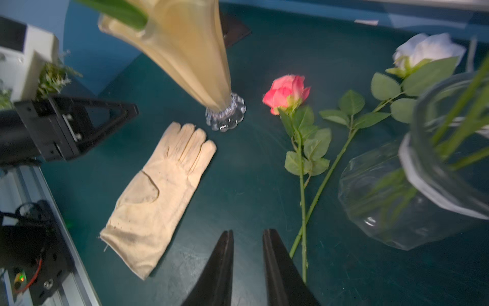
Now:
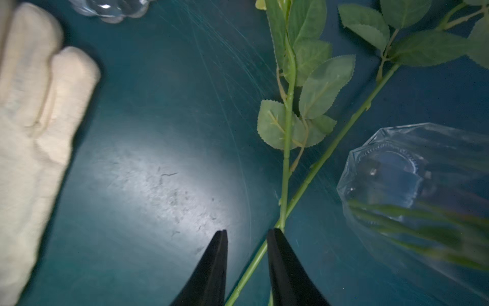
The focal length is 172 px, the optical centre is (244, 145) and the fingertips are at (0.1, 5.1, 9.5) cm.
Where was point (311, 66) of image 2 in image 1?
[308, 135]
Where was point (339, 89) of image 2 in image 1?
[327, 145]
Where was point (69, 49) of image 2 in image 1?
[208, 140]
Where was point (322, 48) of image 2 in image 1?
[313, 128]
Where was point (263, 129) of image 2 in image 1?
[287, 165]
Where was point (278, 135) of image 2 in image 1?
[295, 167]
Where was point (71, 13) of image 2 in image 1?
[210, 130]
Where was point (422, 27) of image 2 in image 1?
[364, 113]
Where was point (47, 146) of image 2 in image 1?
[191, 179]
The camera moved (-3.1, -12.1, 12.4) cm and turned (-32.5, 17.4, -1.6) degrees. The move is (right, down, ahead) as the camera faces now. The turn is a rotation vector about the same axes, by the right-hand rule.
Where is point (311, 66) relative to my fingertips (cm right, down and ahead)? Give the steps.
Match in image 1: (308, 135)
Lens distortion: small
Corrected for the turn = (308, 135) rotated by (32.5, -17.4, 1.6) degrees = (261, 27)
Disparity in x = 261 - 311 = -50 px
Pixels from centre = 261 - 244 = 17 px
Depth = (focal length * move right - pixels from centre * move ahead) / disparity = (172 * (-3.1) - 17 * 12.4) / (-50) = (-533.2 - 210.8) / (-50) = -744 / (-50) = 14.9 cm
Right of the camera: about 5.9 cm
Down from the camera: about -6.4 cm
Offset = (right, down, depth) - fingertips = (5.9, -6.4, 14.9) - (0.1, 5.1, 9.5) = (5.8, -11.5, 5.4) cm
Would the fingertips close on that exact spot? no
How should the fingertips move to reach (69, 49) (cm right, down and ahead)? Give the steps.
Match in image 1: (208, 140)
Lens distortion: small
Corrected for the turn = (208, 140) rotated by (32.5, -17.4, 1.6) degrees = (132, 15)
Disparity in x = 132 - 69 = 63 px
Pixels from centre = 132 - 244 = -112 px
Depth = (focal length * move right - pixels from centre * move ahead) / disparity = (172 * (-3.1) - (-112) * 12.4) / 63 = (-533.2 - (-1388.8)) / 63 = 855.6 / 63 = 13.6 cm
Right of the camera: about -13.9 cm
Down from the camera: about -7.1 cm
Offset = (right, down, depth) - fingertips = (-13.9, -7.1, 13.6) - (0.1, 5.1, 9.5) = (-14.0, -12.2, 4.1) cm
Would the fingertips close on that exact spot? no
